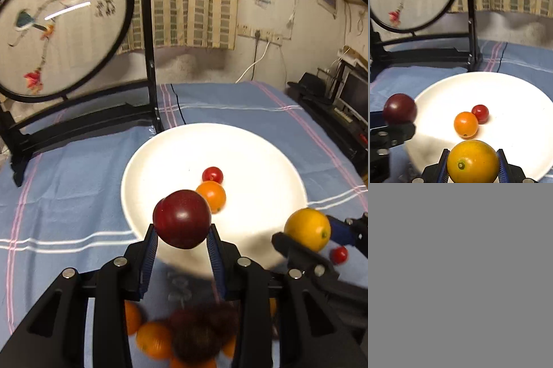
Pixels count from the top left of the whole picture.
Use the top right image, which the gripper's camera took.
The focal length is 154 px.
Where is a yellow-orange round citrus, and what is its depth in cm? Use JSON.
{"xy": [473, 165], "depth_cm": 8.7}
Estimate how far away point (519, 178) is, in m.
0.08
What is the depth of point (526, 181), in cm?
7.2
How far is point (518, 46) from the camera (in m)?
0.52
